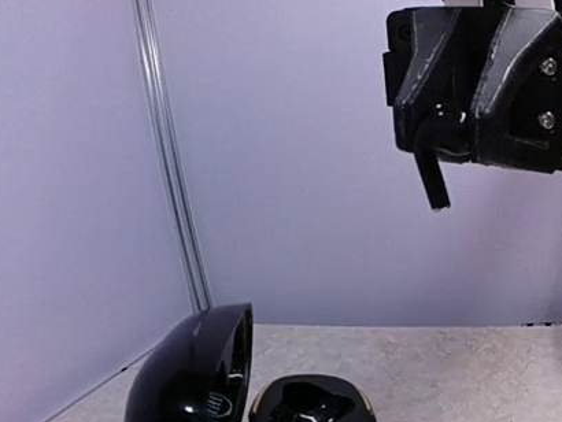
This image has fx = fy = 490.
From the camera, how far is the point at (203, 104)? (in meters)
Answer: 0.913
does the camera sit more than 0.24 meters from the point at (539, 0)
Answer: No.
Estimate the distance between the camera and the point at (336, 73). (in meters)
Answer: 0.779
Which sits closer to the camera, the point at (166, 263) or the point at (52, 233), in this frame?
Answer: point at (52, 233)
